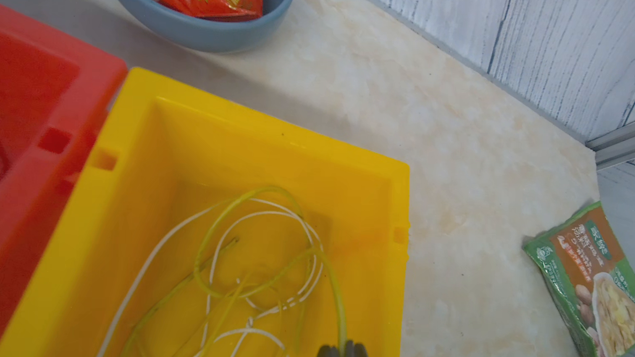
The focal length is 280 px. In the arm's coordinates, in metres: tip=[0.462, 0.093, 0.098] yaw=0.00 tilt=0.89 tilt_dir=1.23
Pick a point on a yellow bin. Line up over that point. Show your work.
Yellow bin: pixel (186, 149)
Where the gripper would land: (292, 331)
Offset right in the picture ≈ -0.063 m
Offset up in the picture ≈ 0.073 m
Picture right, in the arm's axes = (cos(yaw), sin(yaw)) = (cos(0.00), sin(0.00)) = (1.000, 0.000)
Picture up, in the arm's axes = (-sin(yaw), cos(yaw)) = (0.000, 1.000)
Move = offset right × picture right + offset up × picture up = -0.063 × (1.000, 0.000) + 0.073 × (0.000, 1.000) = (-0.063, 0.073) m
Goal = tip + move = (0.462, 0.093) + (-0.063, 0.073) = (0.399, 0.166) m
Distance to move = √((-0.063)² + 0.073²) = 0.096 m
Lined up before moving (within 0.02 m)? 0.096 ≥ 0.02, so no
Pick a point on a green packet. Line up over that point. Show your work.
Green packet: pixel (606, 306)
Where the gripper would land: (292, 331)
Offset right in the picture ≈ 0.306 m
Offset up in the picture ≈ 0.014 m
Picture right, in the arm's axes = (cos(yaw), sin(yaw)) = (cos(0.00), sin(0.00)) = (1.000, 0.000)
Picture up, in the arm's axes = (-sin(yaw), cos(yaw)) = (0.000, 1.000)
Move = offset right × picture right + offset up × picture up = 0.306 × (1.000, 0.000) + 0.014 × (0.000, 1.000) = (0.306, 0.014) m
Goal = tip + move = (0.462, 0.093) + (0.306, 0.014) = (0.768, 0.107) m
Distance to move = √(0.306² + 0.014²) = 0.306 m
Lined up before moving (within 0.02 m)? 0.306 ≥ 0.02, so no
